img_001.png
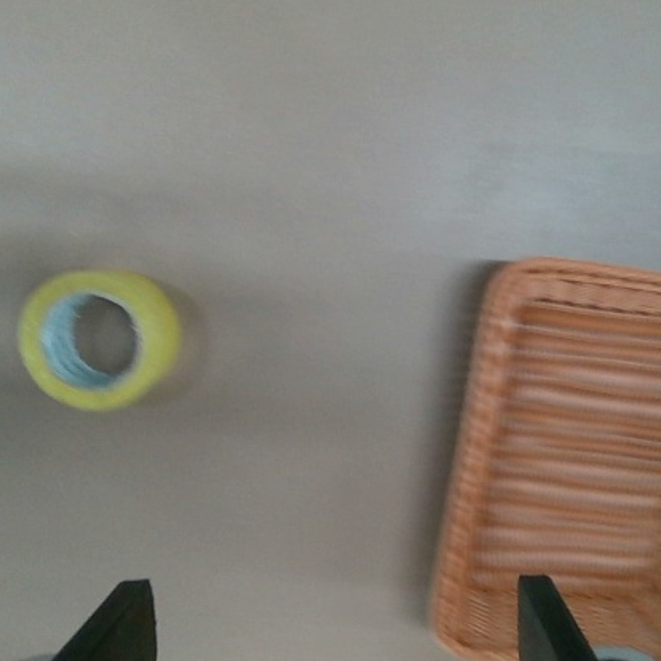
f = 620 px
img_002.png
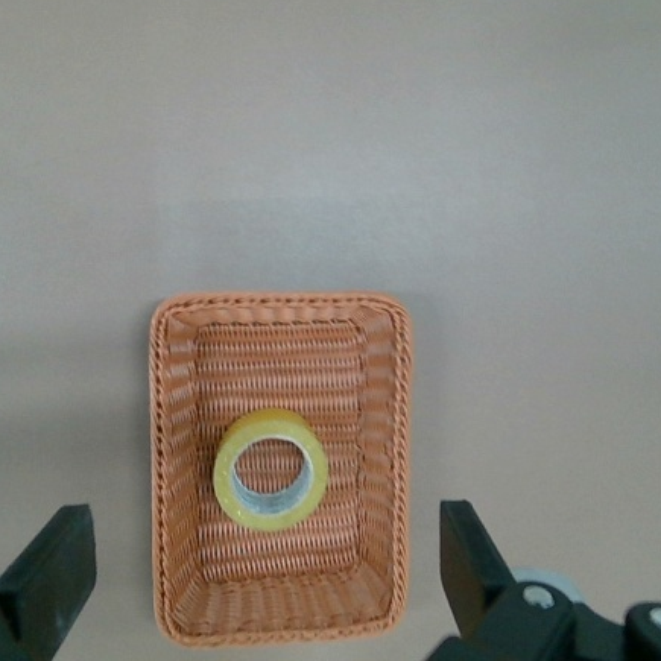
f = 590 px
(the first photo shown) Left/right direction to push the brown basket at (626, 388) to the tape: left.
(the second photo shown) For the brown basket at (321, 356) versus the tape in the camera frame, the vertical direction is up.
